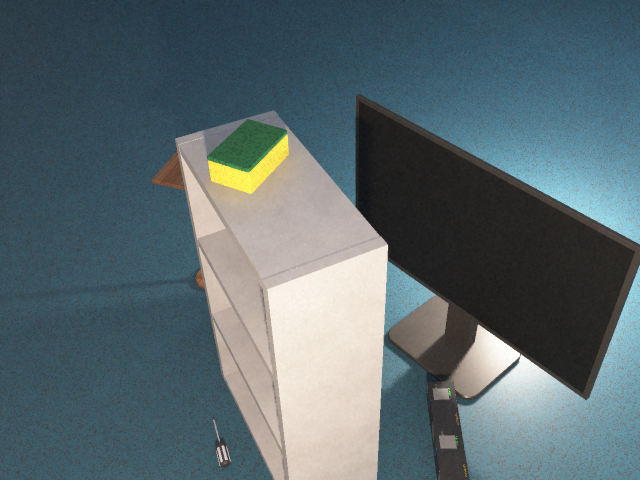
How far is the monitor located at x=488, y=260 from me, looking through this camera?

119.1 centimeters.

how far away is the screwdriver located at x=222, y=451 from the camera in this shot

122.2 centimeters.

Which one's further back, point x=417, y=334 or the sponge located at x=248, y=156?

Point x=417, y=334.

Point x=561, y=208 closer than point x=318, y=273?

No.

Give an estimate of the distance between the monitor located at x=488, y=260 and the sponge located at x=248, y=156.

49.4 centimeters.

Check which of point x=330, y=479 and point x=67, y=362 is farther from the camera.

Point x=67, y=362.

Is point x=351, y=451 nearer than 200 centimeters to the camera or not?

Yes.

